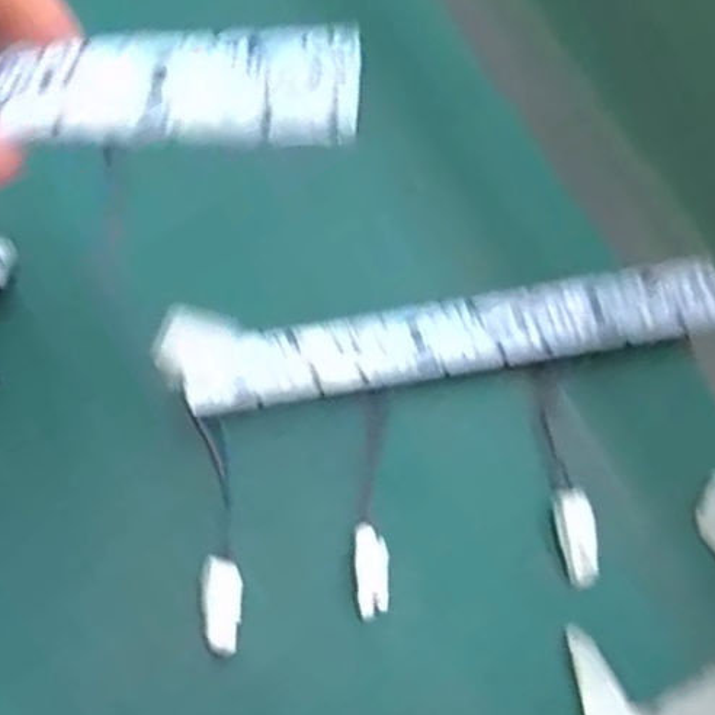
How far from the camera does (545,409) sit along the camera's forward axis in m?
0.358

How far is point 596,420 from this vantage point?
1.172ft

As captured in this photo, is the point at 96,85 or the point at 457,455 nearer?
the point at 96,85

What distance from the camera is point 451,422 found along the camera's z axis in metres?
0.364

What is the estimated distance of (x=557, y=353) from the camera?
1.154ft

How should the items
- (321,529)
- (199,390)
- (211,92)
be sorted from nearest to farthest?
1. (211,92)
2. (199,390)
3. (321,529)

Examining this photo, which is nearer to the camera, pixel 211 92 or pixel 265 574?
pixel 211 92

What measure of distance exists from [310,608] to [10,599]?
122 mm

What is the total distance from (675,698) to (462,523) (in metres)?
0.091

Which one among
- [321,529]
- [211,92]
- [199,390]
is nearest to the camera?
[211,92]

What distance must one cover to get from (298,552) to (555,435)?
0.346 ft

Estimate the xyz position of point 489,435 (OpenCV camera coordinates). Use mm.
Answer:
(47, 28, 361)

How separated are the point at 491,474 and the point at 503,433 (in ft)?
0.049

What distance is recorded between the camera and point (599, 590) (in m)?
0.337

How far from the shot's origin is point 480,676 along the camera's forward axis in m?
0.356

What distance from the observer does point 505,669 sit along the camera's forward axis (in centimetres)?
34.7

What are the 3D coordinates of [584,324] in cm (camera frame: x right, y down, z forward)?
(7.8, -1.0, 35.4)

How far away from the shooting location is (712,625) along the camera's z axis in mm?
332

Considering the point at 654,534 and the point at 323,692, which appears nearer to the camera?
the point at 654,534

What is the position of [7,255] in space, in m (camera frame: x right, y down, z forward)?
(-0.124, -0.036, 0.356)

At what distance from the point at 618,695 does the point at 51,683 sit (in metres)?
0.221

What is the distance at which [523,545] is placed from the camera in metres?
0.350
